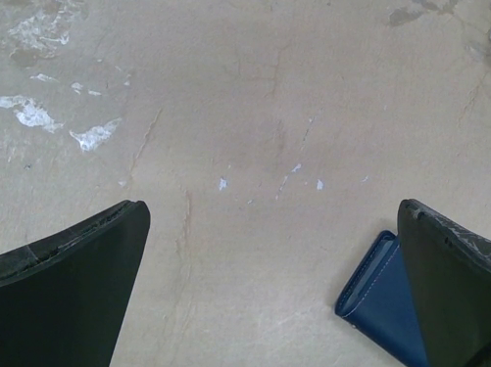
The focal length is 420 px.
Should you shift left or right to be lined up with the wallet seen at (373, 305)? Right
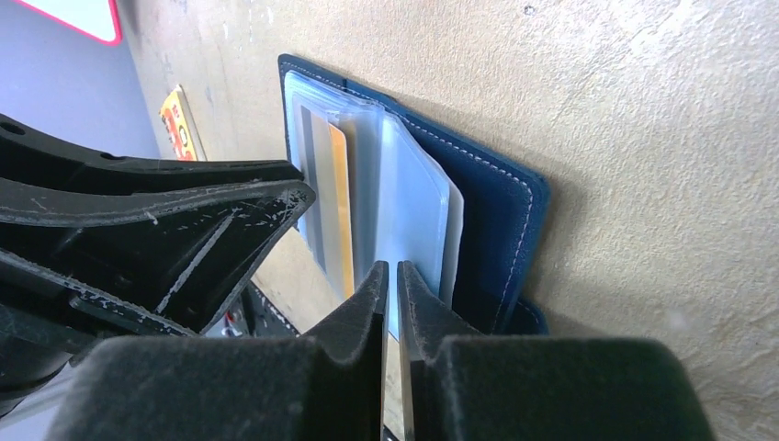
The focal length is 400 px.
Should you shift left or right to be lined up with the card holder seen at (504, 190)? Right
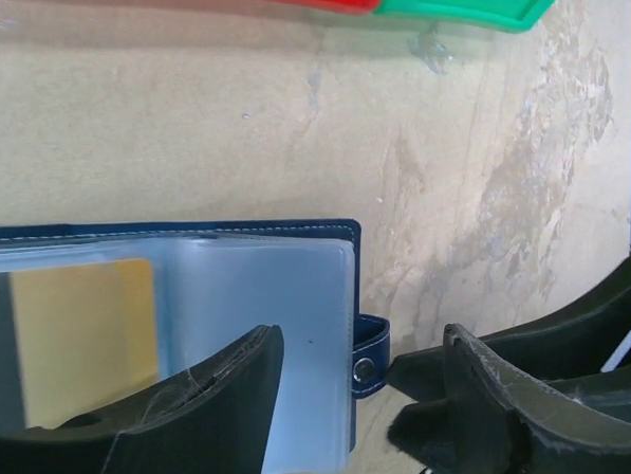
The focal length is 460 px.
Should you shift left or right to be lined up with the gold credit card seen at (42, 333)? Left
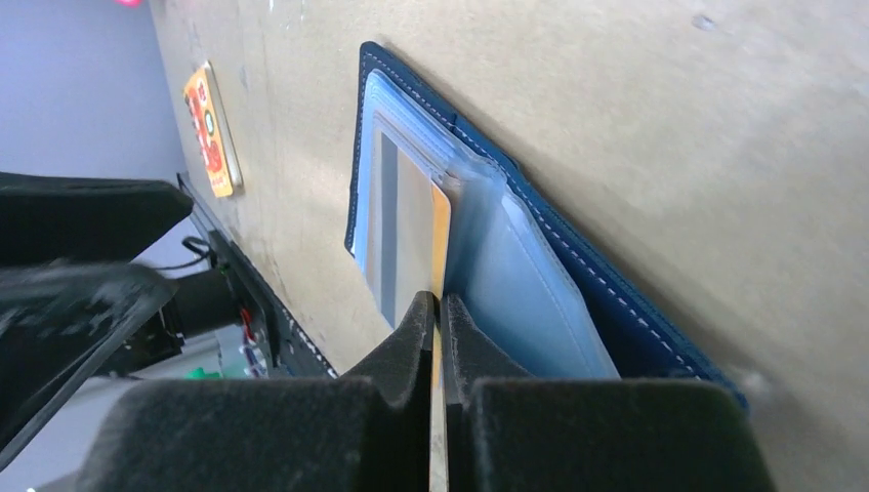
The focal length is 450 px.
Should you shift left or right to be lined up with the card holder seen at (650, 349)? Right
